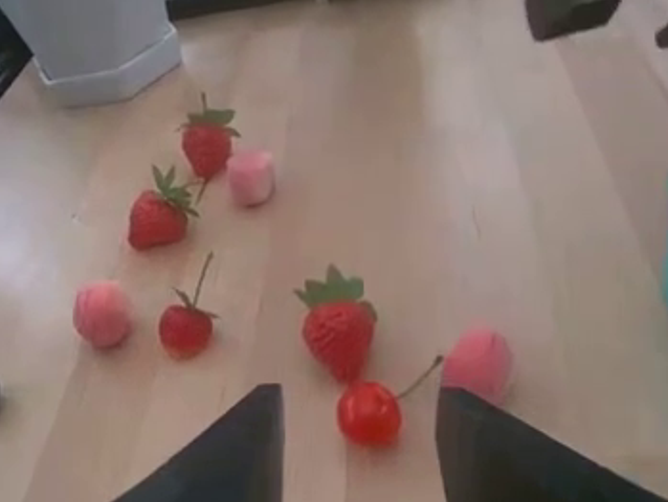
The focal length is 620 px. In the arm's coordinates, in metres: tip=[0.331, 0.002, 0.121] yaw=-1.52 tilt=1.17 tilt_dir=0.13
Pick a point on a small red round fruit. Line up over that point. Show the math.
Small red round fruit: at (368, 407)
Where the gripper would land: below the image
Offset right in the image ~ -0.004 m
Offset up in the image ~ 0.089 m
Image right, in the arm's axes = (cos(yaw), sin(yaw)) = (cos(-1.52), sin(-1.52)) = (0.051, -0.999)
Image up, in the arm's axes = (-sin(yaw), cos(yaw)) = (0.999, 0.051)
Move = offset right * image right + offset up * image up = -0.004 * (0.051, -0.999) + 0.089 * (0.999, 0.051) = (0.089, 0.009) m
Target = tip + move = (0.331, 0.002) + (0.089, 0.009) = (0.420, 0.011) m
Length of the move = sqrt(0.089**2 + 0.009**2) = 0.089 m
Lined up before the move (within 0.02 m)? 0.089 >= 0.02, so no
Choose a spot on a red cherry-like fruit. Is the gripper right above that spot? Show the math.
Red cherry-like fruit: at (184, 322)
Where the gripper would land: below the image
Offset right in the image ~ -0.089 m
Offset up in the image ~ 0.154 m
Image right, in the arm's axes = (cos(yaw), sin(yaw)) = (cos(-1.52), sin(-1.52)) = (0.051, -0.999)
Image up, in the arm's axes = (-sin(yaw), cos(yaw)) = (0.999, 0.051)
Move = offset right * image right + offset up * image up = -0.089 * (0.051, -0.999) + 0.154 * (0.999, 0.051) = (0.149, 0.097) m
Target = tip + move = (0.331, 0.002) + (0.149, 0.097) = (0.480, 0.099) m
Length of the move = sqrt(0.149**2 + 0.097**2) = 0.178 m
Lined up (within 0.02 m)? 0.178 >= 0.02, so no
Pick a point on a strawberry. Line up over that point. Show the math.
Strawberry: at (337, 326)
Where the gripper would land: below the image
Offset right in the image ~ -0.013 m
Offset up in the image ~ 0.129 m
Image right, in the arm's axes = (cos(yaw), sin(yaw)) = (cos(-1.52), sin(-1.52)) = (0.051, -0.999)
Image up, in the arm's axes = (-sin(yaw), cos(yaw)) = (0.999, 0.051)
Move = offset right * image right + offset up * image up = -0.013 * (0.051, -0.999) + 0.129 * (0.999, 0.051) = (0.128, 0.020) m
Target = tip + move = (0.331, 0.002) + (0.128, 0.020) = (0.459, 0.022) m
Length of the move = sqrt(0.128**2 + 0.020**2) = 0.130 m
Lined up before the move (within 0.02 m)? 0.130 >= 0.02, so no
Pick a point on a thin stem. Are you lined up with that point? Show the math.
Thin stem: at (437, 361)
Where the gripper would land: below the image
Offset right in the image ~ 0.027 m
Offset up in the image ~ 0.125 m
Image right, in the arm's axes = (cos(yaw), sin(yaw)) = (cos(-1.52), sin(-1.52)) = (0.051, -0.999)
Image up, in the arm's axes = (-sin(yaw), cos(yaw)) = (0.999, 0.051)
Move = offset right * image right + offset up * image up = 0.027 * (0.051, -0.999) + 0.125 * (0.999, 0.051) = (0.126, -0.021) m
Target = tip + move = (0.331, 0.002) + (0.126, -0.021) = (0.457, -0.019) m
Length of the move = sqrt(0.126**2 + (-0.021)**2) = 0.128 m
Lined up (within 0.02 m)? 0.128 >= 0.02, so no
